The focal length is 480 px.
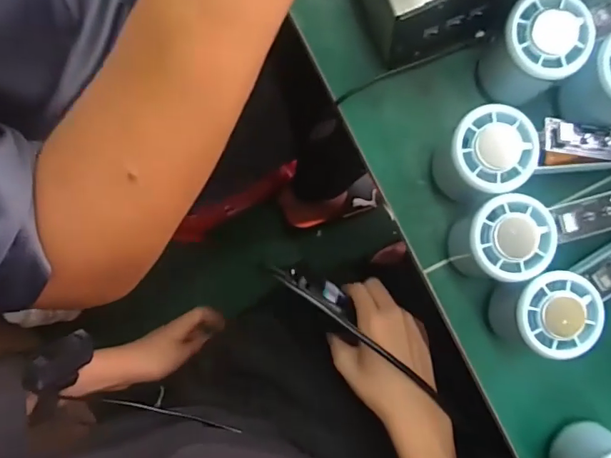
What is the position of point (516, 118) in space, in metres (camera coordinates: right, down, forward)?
(0.138, -0.071, 0.319)

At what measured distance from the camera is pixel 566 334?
306 mm

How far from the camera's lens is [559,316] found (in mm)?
306

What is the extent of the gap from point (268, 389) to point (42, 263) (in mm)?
274

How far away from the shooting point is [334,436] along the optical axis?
18.40 inches

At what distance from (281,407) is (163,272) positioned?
69.9cm

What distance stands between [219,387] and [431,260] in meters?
0.272

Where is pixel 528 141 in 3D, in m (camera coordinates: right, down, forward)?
(0.145, -0.055, 0.316)

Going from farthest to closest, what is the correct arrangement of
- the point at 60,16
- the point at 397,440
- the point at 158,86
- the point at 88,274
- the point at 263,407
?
the point at 263,407 → the point at 397,440 → the point at 60,16 → the point at 88,274 → the point at 158,86

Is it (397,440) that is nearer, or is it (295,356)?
(397,440)

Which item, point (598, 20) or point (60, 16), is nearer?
point (598, 20)

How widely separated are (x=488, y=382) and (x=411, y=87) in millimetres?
238

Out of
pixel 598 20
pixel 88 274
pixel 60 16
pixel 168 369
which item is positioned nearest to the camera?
pixel 88 274

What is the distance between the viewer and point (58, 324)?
1.043 metres

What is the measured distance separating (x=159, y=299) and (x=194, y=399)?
62.9cm

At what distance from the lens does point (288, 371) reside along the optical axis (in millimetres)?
478

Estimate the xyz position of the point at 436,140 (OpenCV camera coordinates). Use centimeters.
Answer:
(10.1, -6.6, 37.5)

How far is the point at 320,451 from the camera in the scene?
45.8cm

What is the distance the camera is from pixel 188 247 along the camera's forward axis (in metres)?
1.099

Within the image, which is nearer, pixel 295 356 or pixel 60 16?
pixel 60 16

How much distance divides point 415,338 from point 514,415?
11.5cm

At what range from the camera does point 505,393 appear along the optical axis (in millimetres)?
357

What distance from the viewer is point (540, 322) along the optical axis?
30.6cm
